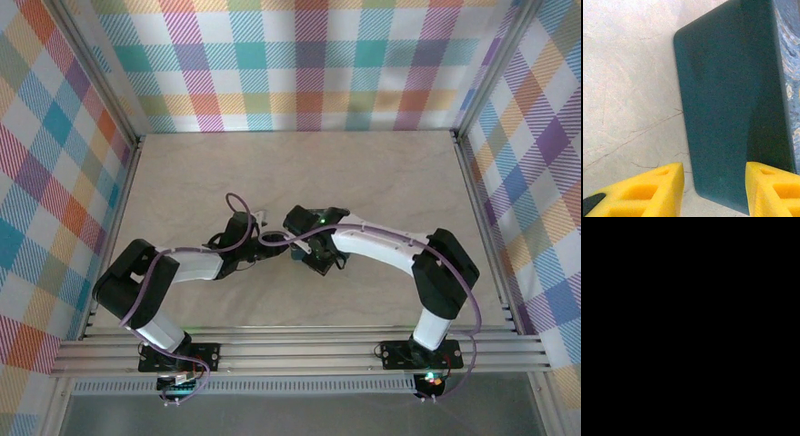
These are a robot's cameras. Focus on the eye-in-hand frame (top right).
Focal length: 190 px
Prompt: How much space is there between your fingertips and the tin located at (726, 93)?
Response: Approximately 4.1 cm.

